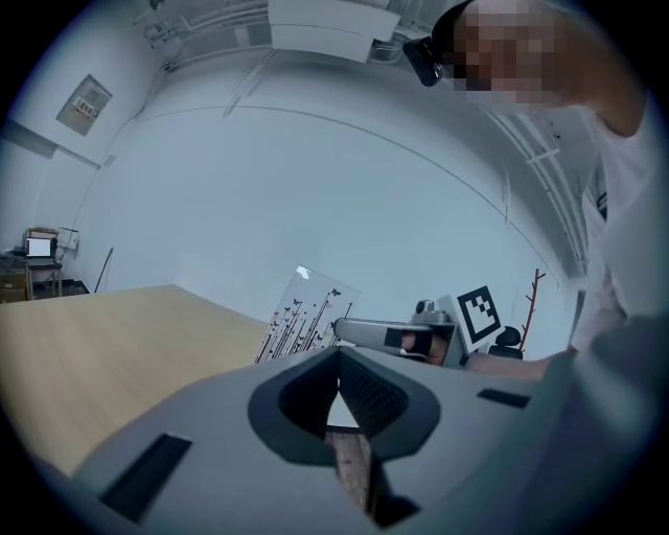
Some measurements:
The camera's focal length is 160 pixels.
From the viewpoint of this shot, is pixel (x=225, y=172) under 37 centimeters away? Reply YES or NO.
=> NO
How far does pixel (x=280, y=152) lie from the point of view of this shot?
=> Approx. 78.2 centimeters
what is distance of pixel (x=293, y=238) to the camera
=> Approx. 80.3 centimeters
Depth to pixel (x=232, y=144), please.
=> Approx. 74.4 centimeters
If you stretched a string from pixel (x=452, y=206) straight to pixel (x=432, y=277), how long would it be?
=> Approx. 52.2 centimeters
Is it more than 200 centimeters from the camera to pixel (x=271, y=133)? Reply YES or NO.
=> NO
